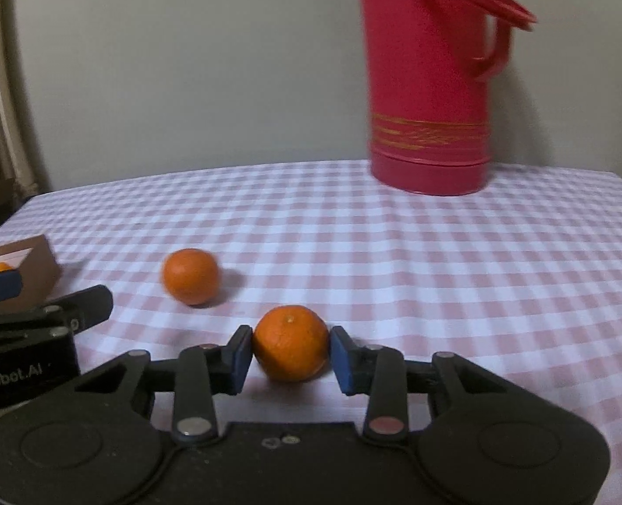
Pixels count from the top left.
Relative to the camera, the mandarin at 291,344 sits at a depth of 12.8 cm.
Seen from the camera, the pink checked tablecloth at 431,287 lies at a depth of 20.7 cm.
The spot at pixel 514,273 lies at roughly 20.9 cm from the camera.
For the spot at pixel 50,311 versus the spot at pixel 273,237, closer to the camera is the spot at pixel 50,311.
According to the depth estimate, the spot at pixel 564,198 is 30.7 cm from the camera.
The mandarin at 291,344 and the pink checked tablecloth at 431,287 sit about 11.9 cm from each other.
